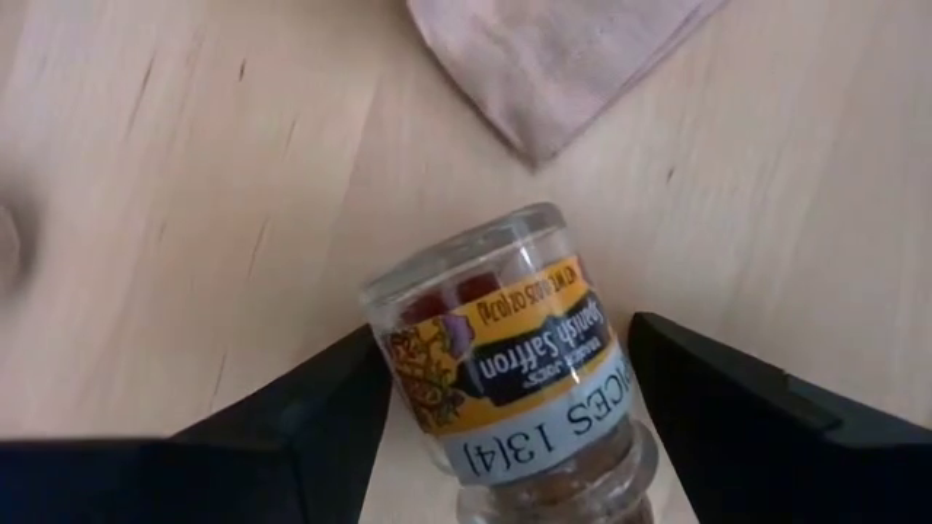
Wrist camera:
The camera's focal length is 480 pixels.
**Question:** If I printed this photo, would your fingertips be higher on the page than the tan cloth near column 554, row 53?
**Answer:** no

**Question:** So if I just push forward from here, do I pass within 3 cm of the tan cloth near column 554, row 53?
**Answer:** no

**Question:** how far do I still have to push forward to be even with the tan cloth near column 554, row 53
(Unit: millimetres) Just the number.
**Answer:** 9

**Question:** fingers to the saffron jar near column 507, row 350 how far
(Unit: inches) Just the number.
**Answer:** 1.4

